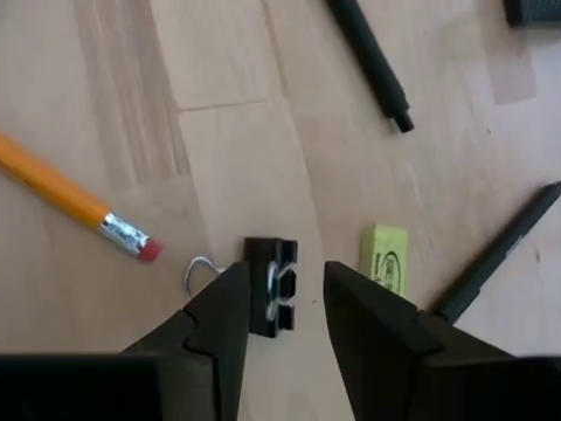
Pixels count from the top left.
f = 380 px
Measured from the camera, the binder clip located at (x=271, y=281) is 0.132 meters away.
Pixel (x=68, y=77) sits 0.109 meters from the camera.
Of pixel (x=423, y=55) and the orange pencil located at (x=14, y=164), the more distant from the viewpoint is pixel (x=423, y=55).
